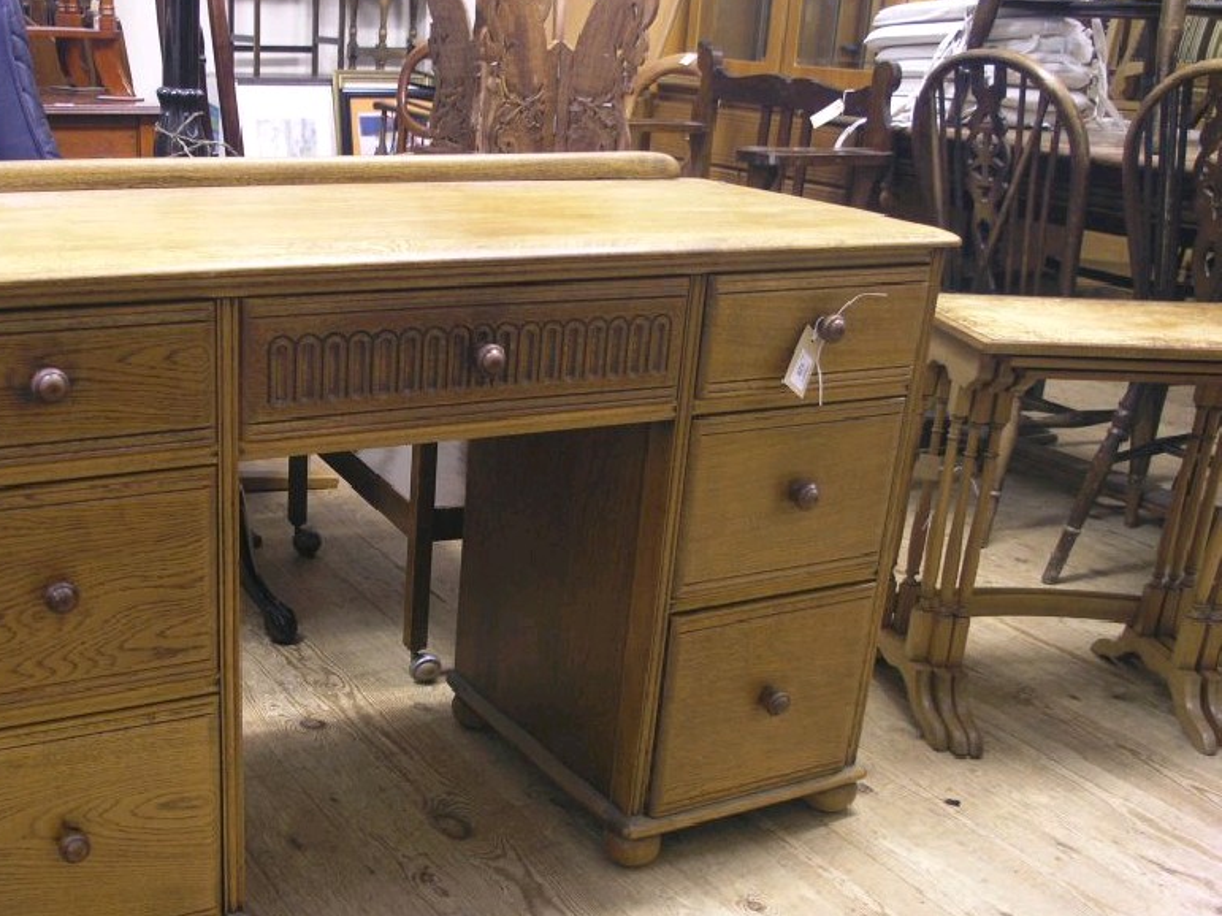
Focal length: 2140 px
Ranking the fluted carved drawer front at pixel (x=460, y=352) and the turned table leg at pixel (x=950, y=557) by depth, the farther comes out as the turned table leg.
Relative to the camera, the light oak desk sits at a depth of 2.00 m.
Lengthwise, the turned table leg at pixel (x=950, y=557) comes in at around 0.50 m.
